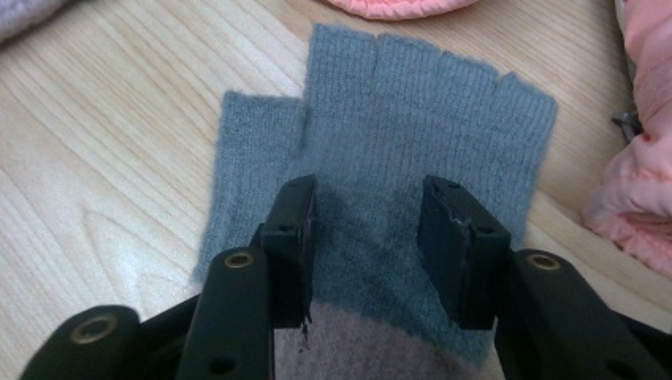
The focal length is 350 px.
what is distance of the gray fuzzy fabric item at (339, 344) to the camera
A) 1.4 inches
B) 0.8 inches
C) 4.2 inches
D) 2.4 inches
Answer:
C)
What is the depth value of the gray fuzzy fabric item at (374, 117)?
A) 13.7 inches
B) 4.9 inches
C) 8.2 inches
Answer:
B)
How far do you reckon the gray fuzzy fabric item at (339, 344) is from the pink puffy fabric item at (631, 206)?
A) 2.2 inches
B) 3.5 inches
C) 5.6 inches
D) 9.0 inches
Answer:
B)
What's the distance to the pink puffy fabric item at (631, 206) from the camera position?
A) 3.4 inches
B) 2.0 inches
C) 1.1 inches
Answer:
A)
